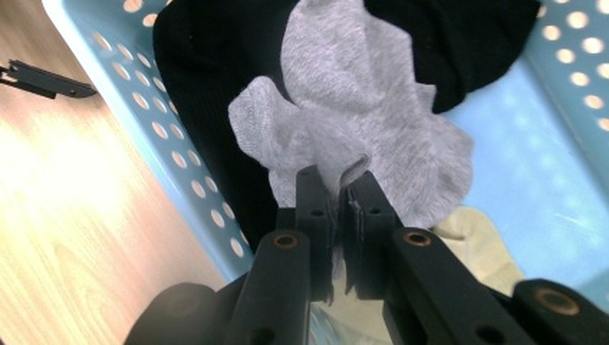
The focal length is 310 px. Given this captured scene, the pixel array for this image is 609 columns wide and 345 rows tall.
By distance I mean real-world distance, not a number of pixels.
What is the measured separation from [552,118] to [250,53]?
0.627 ft

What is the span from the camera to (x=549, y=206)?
0.20 meters

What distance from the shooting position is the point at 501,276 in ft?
0.65

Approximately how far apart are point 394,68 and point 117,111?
5.10 inches

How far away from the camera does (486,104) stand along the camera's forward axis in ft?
0.64

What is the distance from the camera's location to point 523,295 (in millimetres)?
54

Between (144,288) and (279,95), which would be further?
(144,288)

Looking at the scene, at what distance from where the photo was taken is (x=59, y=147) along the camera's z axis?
20.4 cm

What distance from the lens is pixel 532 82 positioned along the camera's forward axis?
19.3 centimetres

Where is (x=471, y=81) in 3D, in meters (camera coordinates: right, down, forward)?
(0.094, -0.051, 0.174)

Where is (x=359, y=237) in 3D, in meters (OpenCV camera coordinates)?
(0.014, 0.017, 0.079)

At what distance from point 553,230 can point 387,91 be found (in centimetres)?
14.8

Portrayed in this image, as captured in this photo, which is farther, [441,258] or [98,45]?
[98,45]

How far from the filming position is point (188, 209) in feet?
0.40

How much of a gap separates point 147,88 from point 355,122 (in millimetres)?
101

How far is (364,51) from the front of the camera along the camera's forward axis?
162 millimetres

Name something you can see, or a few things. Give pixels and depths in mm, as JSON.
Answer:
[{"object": "grey sock", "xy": [359, 122], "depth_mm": 163}]
